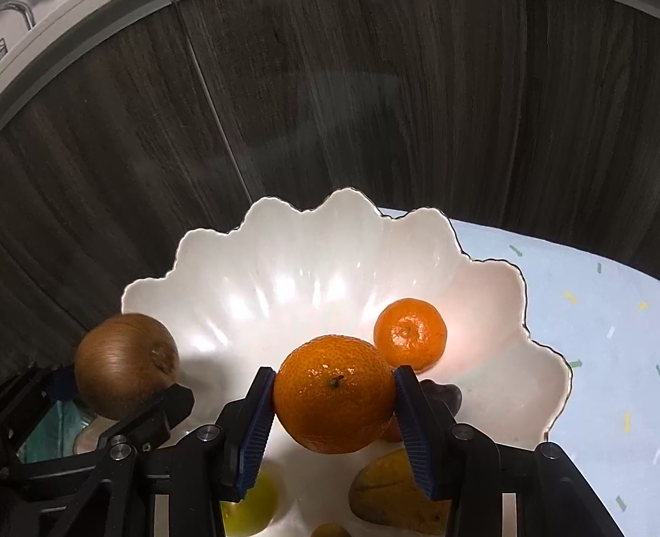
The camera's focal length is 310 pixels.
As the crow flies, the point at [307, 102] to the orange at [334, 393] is 328 mm.
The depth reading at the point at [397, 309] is 178 mm.
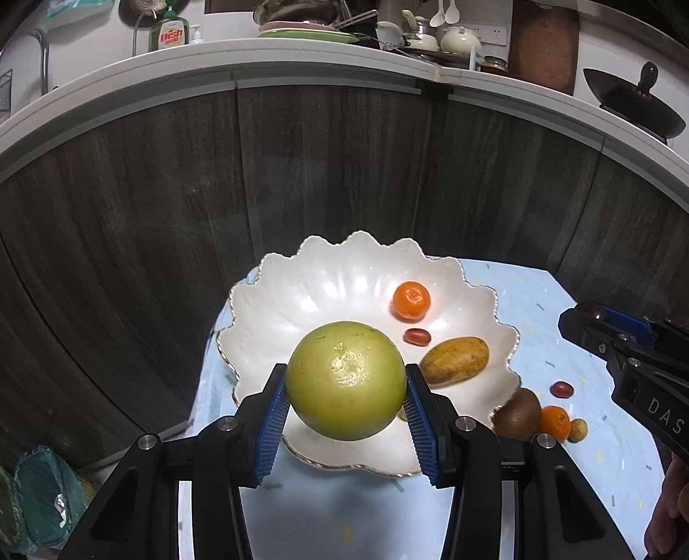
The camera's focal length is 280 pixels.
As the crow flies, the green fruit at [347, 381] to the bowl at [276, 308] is 229 mm.
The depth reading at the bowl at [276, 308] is 303 mm.
